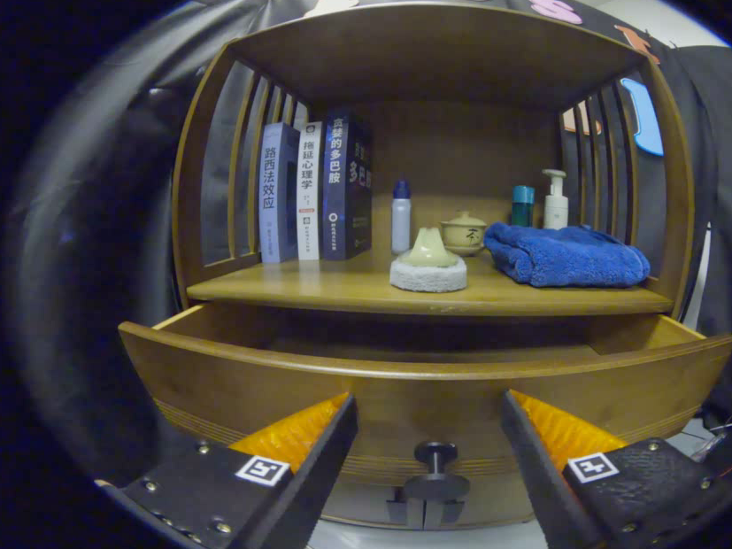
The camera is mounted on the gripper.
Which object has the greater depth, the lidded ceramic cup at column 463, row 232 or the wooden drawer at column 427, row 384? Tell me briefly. The lidded ceramic cup sits farther back.
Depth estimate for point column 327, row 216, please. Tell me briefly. Point column 327, row 216 sits about 0.412 m away.
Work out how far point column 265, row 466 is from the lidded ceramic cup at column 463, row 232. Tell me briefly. About 0.425 m.
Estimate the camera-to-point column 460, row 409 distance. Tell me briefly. Point column 460, row 409 sits about 0.133 m away.
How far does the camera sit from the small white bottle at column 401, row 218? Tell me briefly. Close to 0.450 m.
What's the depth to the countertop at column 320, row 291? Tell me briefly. 0.263 m from the camera.
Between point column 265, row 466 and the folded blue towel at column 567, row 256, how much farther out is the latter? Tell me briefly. 0.160 m.
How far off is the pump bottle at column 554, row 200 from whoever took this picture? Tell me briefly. I'd estimate 0.410 m.
